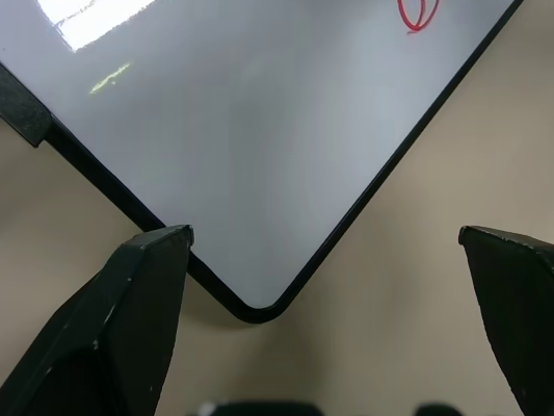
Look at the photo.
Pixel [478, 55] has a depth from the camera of 7.6 in.
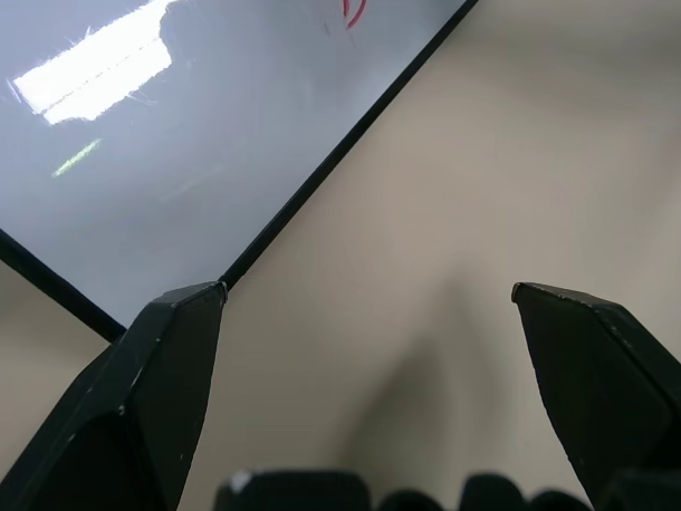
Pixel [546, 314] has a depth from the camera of 3.6 in.
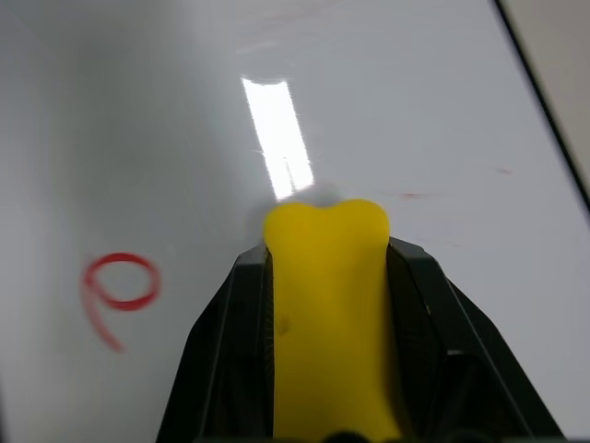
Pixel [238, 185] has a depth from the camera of 4.5 in.
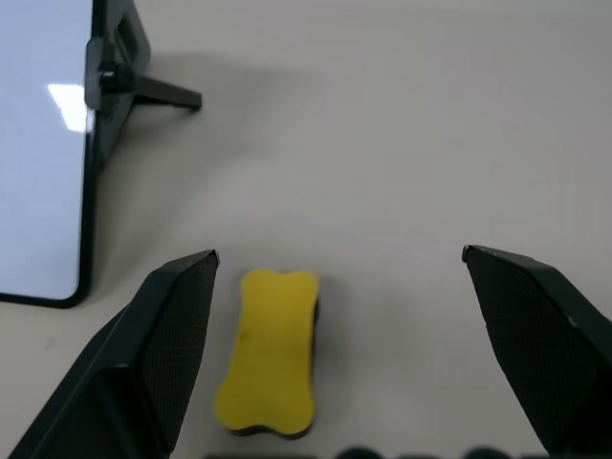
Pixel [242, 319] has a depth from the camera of 6.2 in.
